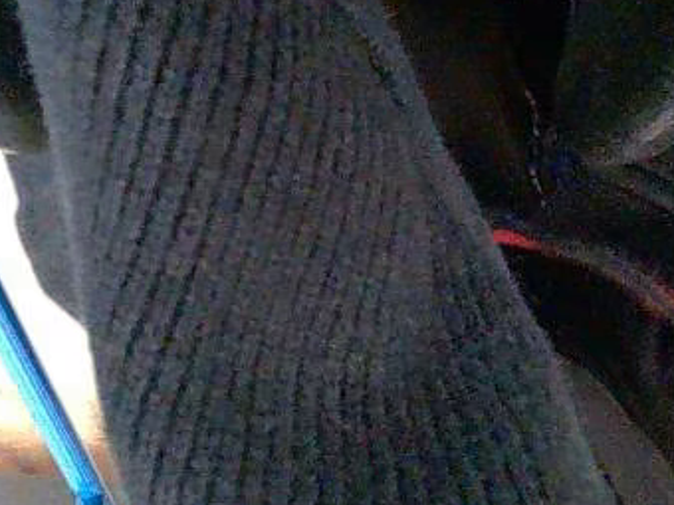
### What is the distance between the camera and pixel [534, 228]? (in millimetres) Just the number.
118

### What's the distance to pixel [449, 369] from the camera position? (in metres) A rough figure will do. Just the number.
0.06

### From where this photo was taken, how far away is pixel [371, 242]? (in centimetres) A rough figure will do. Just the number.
6

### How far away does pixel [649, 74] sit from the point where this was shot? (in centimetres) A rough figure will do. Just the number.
8

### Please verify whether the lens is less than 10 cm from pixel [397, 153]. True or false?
True.

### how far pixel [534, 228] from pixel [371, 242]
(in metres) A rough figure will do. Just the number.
0.06

